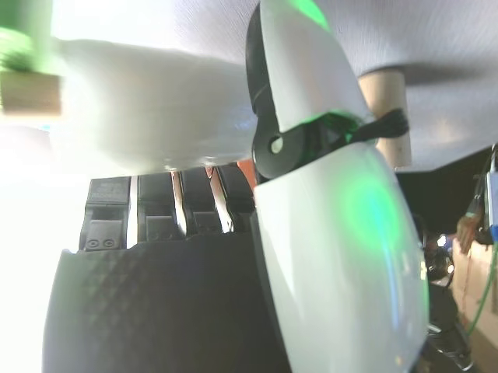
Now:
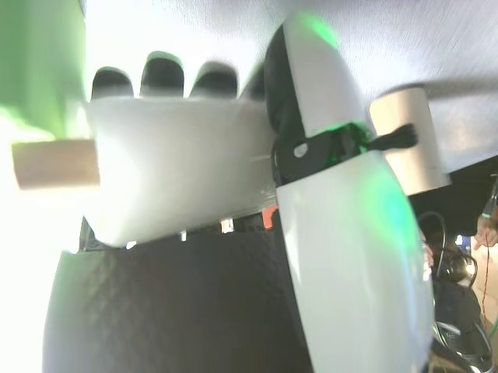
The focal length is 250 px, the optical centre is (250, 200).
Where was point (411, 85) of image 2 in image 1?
[391, 66]
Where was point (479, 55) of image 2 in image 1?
[458, 36]
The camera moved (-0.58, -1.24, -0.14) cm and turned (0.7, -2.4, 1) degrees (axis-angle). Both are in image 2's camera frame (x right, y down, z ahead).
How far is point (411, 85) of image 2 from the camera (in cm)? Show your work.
In image 1: (391, 66)
Lens distortion: too large to triangulate
Depth by eye ≈ 15.7 cm
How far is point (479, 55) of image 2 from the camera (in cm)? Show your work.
In image 1: (458, 36)
Lens distortion: too large to triangulate
Depth by eye ≈ 12.6 cm
